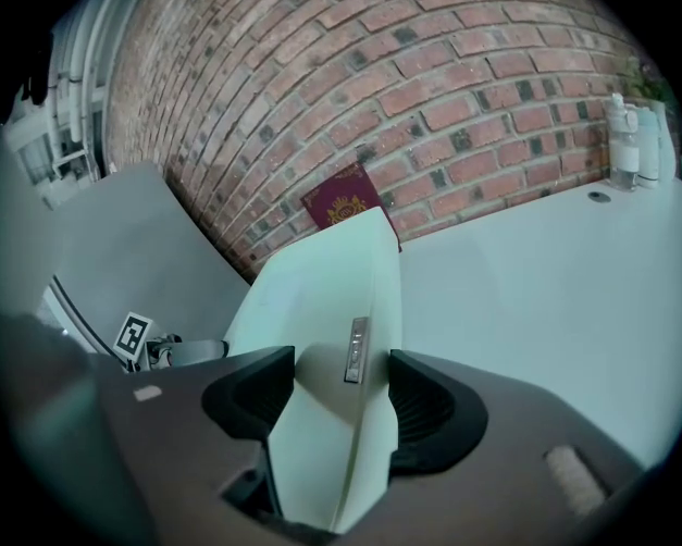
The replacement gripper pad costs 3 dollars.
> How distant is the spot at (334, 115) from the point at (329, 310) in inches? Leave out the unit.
14.4
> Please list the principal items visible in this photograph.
Gripper, pale box-like object, maroon booklet, bottles, table, brick wall, square marker
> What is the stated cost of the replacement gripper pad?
3 dollars
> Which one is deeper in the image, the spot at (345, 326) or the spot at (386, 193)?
spot at (386, 193)
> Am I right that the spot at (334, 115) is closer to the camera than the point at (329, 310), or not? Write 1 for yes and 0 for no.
0
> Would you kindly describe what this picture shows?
A gripper with black fingers holds a pale, box-like object over a white surface, with a maroon booklet, bottles and a brick wall beyond it.
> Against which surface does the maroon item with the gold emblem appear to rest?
The brick wall
